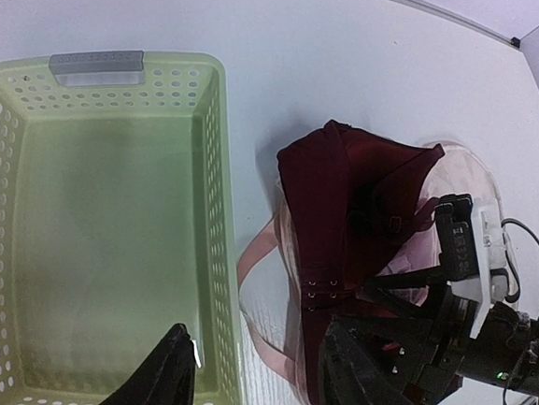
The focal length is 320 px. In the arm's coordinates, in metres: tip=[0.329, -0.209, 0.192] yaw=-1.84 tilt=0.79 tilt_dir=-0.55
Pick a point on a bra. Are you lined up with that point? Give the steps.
Bra: at (334, 199)
Spot straight below the gripper: (203, 298)
Gap right in the image ≈ 0.104 m
Gap up in the image ≈ 0.084 m
Image right, in the arm's axes = (cos(yaw), sin(yaw)) = (cos(-1.84), sin(-1.84)) = (-0.266, -0.964)
Image up, in the arm's axes = (-sin(yaw), cos(yaw)) = (0.964, -0.266)
Move = gap right · image right + gap up · image up = 0.104 · (-0.266, -0.964) + 0.084 · (0.964, -0.266) = (0.053, -0.123) m
Target = tip + move = (0.329, -0.209) + (0.053, -0.123) = (0.382, -0.332) m
Distance to move = √(0.053² + (-0.123)²) = 0.134 m
Lined up (within 0.02 m)? 0.134 ≥ 0.02, so no
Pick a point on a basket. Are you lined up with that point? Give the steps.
Basket: at (215, 190)
Spot straight below the gripper: (203, 298)
Gap right in the image ≈ 0.001 m
Gap up in the image ≈ 0.083 m
Image right, in the arm's axes = (cos(yaw), sin(yaw)) = (cos(-1.84), sin(-1.84)) = (-0.266, -0.964)
Image up, in the arm's axes = (-sin(yaw), cos(yaw)) = (0.964, -0.266)
Move = gap right · image right + gap up · image up = 0.001 · (-0.266, -0.964) + 0.083 · (0.964, -0.266) = (0.080, -0.023) m
Target = tip + move = (0.329, -0.209) + (0.080, -0.023) = (0.409, -0.232) m
Distance to move = √(0.080² + (-0.023)²) = 0.083 m
Lined up (within 0.02 m)? 0.083 ≥ 0.02, so no
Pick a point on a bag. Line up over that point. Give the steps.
Bag: at (465, 176)
Spot straight below the gripper: (203, 298)
Gap right in the image ≈ 0.339 m
Gap up in the image ≈ 0.136 m
Image right, in the arm's axes = (cos(yaw), sin(yaw)) = (cos(-1.84), sin(-1.84)) = (-0.266, -0.964)
Image up, in the arm's axes = (-sin(yaw), cos(yaw)) = (0.964, -0.266)
Move = gap right · image right + gap up · image up = 0.339 · (-0.266, -0.964) + 0.136 · (0.964, -0.266) = (0.041, -0.363) m
Target = tip + move = (0.329, -0.209) + (0.041, -0.363) = (0.370, -0.572) m
Distance to move = √(0.041² + (-0.363)²) = 0.365 m
Already lined up (within 0.02 m)? 0.365 ≥ 0.02, so no
